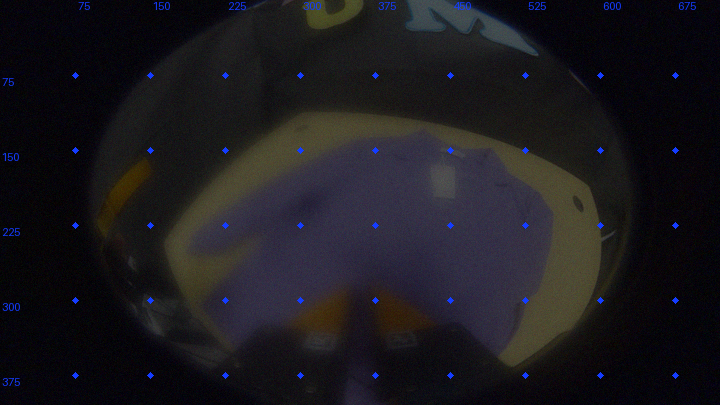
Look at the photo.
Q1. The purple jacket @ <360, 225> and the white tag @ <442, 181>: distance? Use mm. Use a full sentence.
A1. Between the purple jacket @ <360, 225> and the white tag @ <442, 181>, the distance is 165 mm.

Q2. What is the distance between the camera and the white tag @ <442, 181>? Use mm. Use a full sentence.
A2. The estimated depth of the white tag @ <442, 181> from the camera is 282 mm.

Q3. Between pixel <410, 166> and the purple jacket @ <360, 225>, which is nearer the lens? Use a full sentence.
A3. In the comparison between the purple jacket @ <360, 225> and pixel <410, 166>, the closer to the camera is the purple jacket @ <360, 225>.

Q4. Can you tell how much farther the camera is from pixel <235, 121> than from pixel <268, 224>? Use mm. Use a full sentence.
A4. In this image, pixel <235, 121> is behind pixel <268, 224> by roughly 533 mm.

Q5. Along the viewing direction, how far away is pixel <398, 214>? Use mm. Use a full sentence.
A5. The depth of pixel <398, 214> is 251 mm.

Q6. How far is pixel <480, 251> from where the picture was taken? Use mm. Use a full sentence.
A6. Measured from the camera, pixel <480, 251> is 192 mm away.

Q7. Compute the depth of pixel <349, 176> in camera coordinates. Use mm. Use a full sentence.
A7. The depth at pixel <349, 176> is 310 mm.

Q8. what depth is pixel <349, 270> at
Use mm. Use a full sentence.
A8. Pixel <349, 270> lies at roughly 206 mm from the camera.

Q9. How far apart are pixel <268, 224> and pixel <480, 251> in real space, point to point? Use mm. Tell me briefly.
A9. Straight-line distance, pixel <268, 224> to pixel <480, 251>: 321 mm.

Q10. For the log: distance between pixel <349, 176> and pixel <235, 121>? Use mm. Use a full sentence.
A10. The Euclidean distance from pixel <349, 176> to pixel <235, 121> measures 1062 mm.

